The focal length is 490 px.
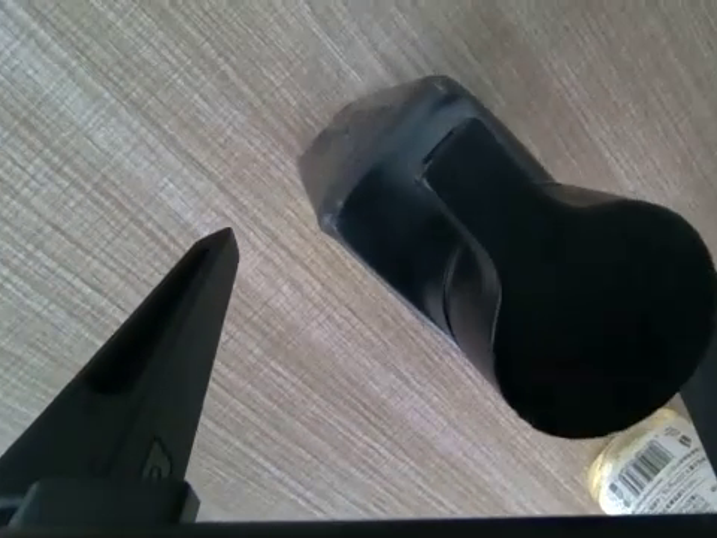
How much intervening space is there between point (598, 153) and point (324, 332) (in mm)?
133

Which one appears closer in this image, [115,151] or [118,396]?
[118,396]

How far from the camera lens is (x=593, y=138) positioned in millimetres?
192

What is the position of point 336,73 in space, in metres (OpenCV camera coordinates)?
(-0.007, -0.068, 0.171)

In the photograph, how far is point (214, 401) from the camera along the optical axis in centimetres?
19.6

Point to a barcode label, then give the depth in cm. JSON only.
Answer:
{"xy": [644, 467], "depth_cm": 20.8}

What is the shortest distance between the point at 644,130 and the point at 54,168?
22.1cm

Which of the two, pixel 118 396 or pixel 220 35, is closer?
pixel 118 396

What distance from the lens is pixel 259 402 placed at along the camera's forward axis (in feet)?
0.656

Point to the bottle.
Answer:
[404, 178]

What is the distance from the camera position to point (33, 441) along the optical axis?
0.229 feet

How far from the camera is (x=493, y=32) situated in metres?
0.175

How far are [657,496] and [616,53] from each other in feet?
0.597

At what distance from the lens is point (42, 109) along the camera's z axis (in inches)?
6.29

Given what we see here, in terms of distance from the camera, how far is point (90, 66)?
0.521 feet

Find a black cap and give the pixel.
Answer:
(598, 323)

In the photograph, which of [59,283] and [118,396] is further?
[59,283]

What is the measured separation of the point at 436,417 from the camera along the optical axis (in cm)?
21.7

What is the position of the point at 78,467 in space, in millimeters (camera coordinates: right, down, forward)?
(-37, 26, 68)

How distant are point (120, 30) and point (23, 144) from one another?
48mm
